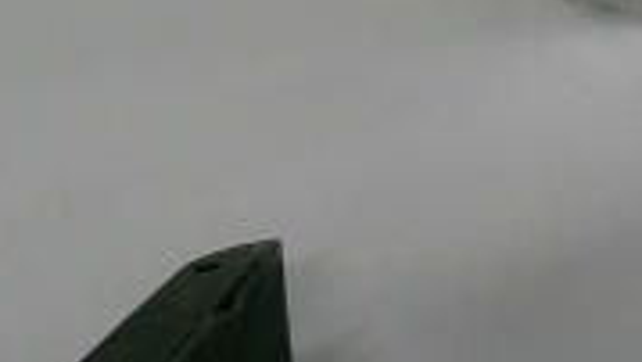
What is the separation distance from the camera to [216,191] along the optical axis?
0.13m

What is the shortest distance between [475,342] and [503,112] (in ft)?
0.14

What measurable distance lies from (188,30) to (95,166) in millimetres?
32

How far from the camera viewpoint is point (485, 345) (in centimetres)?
10.6

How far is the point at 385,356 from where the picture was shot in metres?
0.11

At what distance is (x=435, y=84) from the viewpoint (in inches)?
5.33

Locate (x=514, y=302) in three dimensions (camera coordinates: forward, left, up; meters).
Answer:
(0.109, -0.028, -0.018)

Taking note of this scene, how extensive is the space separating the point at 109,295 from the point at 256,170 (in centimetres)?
2.9

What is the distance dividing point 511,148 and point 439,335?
0.114 ft

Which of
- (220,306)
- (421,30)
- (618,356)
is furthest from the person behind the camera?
(421,30)

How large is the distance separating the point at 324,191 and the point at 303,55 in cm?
3.0

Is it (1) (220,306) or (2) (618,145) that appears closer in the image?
(1) (220,306)

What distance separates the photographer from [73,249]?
0.13 metres

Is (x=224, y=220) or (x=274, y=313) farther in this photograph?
(x=224, y=220)

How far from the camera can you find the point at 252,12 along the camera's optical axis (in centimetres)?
15.2

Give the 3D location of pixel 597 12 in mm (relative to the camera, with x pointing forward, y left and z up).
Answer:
(139, -50, 31)

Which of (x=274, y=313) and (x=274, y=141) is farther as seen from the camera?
(x=274, y=141)

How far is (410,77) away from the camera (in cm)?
13.7

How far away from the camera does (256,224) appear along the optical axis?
125mm

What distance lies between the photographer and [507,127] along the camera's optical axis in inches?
5.02

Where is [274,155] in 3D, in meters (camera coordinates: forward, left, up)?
(0.132, 0.007, 0.004)

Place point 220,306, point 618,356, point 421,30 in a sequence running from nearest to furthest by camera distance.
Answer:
point 220,306
point 618,356
point 421,30

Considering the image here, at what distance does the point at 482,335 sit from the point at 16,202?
3.03 inches
